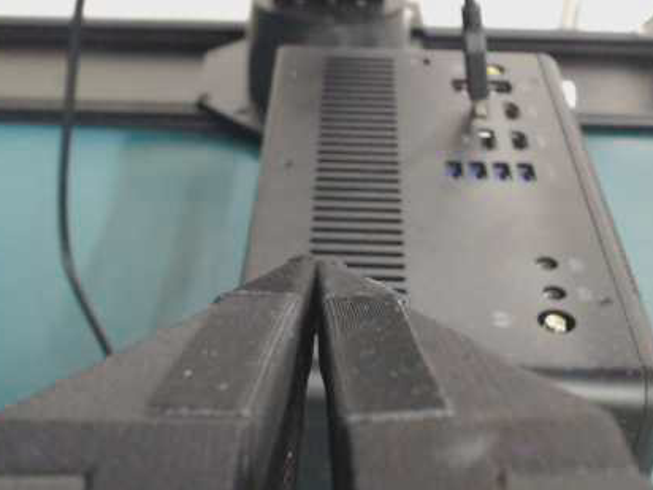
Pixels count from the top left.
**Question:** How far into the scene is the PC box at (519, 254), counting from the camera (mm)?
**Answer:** 307 millimeters

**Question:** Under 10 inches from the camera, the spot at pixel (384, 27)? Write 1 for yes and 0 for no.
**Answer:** 0

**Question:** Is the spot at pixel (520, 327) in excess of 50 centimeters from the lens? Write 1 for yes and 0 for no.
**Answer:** 0

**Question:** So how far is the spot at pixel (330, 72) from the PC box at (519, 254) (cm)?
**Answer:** 13.7 centimeters

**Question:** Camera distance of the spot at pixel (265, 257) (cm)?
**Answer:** 30.3 centimeters

